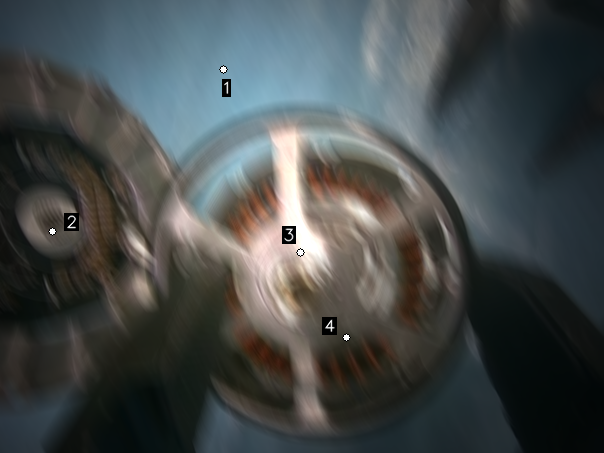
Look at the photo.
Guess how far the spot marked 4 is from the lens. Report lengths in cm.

10.8 centimetres.

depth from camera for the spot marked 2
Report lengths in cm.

10.5 centimetres.

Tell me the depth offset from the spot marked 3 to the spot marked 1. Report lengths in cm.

11.6 centimetres.

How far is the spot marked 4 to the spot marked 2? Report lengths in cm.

9.0 centimetres.

